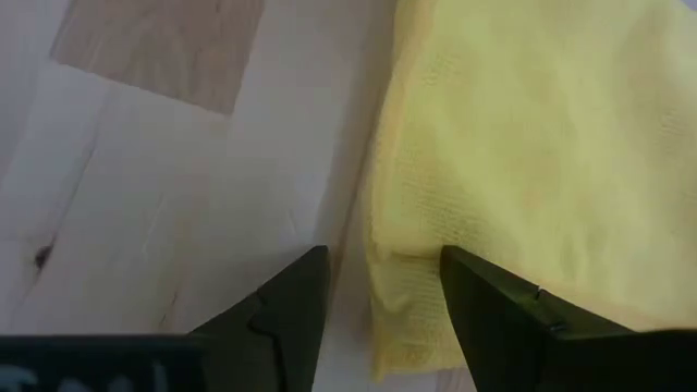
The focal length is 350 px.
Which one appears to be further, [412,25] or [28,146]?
[412,25]

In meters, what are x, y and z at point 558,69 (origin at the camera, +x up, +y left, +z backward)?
(0.046, -0.074, -0.126)

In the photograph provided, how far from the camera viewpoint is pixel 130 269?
0.282ft

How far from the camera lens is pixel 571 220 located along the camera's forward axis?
0.407ft

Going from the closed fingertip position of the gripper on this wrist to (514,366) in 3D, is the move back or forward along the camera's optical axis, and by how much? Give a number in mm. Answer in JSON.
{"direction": "back", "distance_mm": 41}

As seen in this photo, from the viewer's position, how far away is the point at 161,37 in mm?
89

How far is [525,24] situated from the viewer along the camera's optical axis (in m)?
0.12

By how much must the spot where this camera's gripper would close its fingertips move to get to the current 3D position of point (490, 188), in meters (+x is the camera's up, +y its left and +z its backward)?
(0.021, -0.034, -0.005)

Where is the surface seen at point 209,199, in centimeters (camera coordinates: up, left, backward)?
(-0.1, 3.7, -9.2)

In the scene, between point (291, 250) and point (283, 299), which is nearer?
point (283, 299)

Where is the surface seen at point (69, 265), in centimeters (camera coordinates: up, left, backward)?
(-1.6, 6.6, -8.2)

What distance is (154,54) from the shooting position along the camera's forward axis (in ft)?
0.29

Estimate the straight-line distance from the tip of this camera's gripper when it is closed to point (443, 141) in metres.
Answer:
0.04

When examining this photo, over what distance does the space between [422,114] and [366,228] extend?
0.128 feet

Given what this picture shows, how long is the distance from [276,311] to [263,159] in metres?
0.05

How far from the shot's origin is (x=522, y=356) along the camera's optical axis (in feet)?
0.21

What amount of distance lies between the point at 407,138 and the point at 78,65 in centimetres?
8.6

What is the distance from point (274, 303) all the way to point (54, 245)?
5.6cm

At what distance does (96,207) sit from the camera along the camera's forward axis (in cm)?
8.4

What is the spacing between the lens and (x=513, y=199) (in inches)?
4.61

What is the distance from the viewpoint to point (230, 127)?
0.10m

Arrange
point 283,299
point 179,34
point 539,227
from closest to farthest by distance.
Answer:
point 283,299 → point 179,34 → point 539,227

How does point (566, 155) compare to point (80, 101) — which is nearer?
point (80, 101)

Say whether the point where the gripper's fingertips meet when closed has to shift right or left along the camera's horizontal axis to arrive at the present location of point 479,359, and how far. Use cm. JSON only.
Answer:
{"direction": "right", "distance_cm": 1.9}

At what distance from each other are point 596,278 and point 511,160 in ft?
0.18

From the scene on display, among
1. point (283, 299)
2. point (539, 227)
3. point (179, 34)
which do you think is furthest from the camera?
point (539, 227)

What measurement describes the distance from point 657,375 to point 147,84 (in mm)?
110
